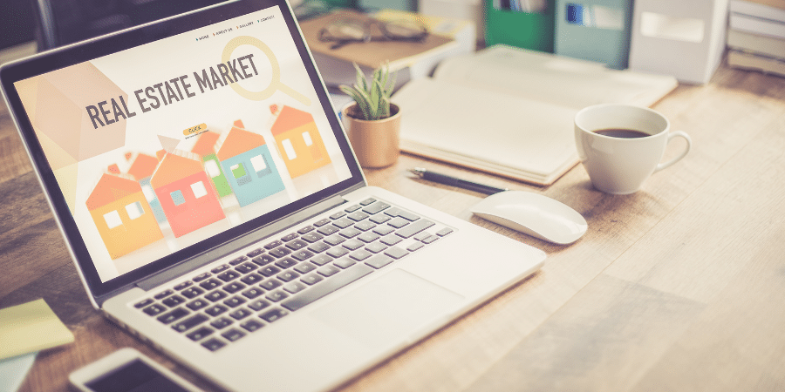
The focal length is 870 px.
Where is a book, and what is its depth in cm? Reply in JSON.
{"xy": [513, 110], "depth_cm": 99.1}
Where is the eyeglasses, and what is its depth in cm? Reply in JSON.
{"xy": [365, 31], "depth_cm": 114.2}
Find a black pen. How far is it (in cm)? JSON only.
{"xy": [455, 181], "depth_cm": 86.3}
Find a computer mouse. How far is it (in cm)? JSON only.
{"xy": [533, 215], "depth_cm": 77.6}
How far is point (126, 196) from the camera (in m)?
0.72
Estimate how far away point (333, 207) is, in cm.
79.6
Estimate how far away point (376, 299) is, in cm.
68.3
